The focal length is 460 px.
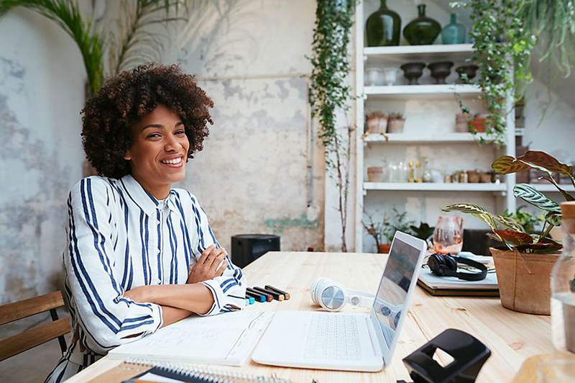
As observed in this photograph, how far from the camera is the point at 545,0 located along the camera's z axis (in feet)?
11.9

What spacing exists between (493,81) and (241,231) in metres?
2.64

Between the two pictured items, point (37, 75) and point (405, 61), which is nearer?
point (37, 75)

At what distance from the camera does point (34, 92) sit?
365 centimetres

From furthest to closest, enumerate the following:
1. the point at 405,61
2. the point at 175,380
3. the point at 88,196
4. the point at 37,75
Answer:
the point at 405,61 → the point at 37,75 → the point at 88,196 → the point at 175,380

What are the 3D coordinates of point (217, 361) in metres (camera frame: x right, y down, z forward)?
(-0.12, 0.30, 0.80)

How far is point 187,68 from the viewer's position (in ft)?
15.0

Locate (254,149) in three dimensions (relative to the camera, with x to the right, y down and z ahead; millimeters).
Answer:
(-326, -410, 4445)

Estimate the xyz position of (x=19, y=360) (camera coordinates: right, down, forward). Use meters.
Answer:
(-1.62, 1.02, 2.76)

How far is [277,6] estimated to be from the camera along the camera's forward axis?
14.5 feet

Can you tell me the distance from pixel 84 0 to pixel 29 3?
97cm

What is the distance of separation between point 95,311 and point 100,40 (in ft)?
13.9

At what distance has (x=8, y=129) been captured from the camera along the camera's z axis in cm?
339

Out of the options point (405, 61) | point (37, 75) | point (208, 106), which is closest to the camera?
point (208, 106)

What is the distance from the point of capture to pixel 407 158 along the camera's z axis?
4.38m

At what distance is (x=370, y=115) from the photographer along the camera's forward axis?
4.18m

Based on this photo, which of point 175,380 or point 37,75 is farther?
point 37,75

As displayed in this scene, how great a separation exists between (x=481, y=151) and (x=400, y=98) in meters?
0.90

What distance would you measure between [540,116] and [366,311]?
12.9ft

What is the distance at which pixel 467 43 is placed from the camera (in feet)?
13.6

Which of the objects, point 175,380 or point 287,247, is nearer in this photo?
point 175,380

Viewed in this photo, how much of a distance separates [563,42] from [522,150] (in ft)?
3.22

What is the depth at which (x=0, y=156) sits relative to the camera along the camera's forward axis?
3320 mm
